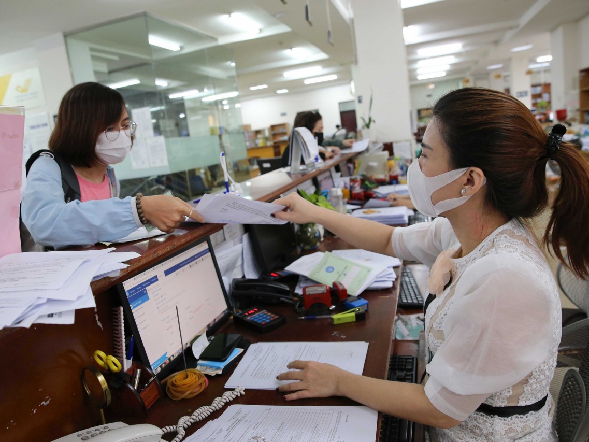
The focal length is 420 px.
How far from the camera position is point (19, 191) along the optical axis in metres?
0.82

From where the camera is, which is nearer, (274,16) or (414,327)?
(414,327)

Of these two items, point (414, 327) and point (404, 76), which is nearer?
point (414, 327)

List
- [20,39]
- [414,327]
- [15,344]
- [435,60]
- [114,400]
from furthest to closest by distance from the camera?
[435,60] > [20,39] > [414,327] > [114,400] > [15,344]

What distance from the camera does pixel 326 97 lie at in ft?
59.6

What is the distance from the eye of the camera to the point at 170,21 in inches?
216

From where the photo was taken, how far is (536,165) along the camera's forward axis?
987 mm

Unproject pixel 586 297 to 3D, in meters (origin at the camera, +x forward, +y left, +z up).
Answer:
(1.84, -1.25, -0.33)

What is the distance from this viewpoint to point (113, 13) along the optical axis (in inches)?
196

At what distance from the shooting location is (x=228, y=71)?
7411 mm

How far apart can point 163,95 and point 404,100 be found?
3.09 meters

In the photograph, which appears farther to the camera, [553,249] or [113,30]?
[113,30]

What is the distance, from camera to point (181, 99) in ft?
18.9

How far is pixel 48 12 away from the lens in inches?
179

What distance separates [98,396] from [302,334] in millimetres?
575

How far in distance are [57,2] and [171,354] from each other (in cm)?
469

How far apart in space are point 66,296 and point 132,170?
5002 millimetres

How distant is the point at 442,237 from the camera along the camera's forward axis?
1371 mm

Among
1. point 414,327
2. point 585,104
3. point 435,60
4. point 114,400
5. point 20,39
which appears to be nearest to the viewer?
point 114,400

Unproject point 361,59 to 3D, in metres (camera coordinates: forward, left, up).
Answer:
(5.45, -0.87, 2.08)

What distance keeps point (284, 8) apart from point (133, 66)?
204 centimetres

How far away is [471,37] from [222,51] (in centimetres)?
705

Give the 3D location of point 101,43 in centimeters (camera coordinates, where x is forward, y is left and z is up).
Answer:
(537, 250, 230)
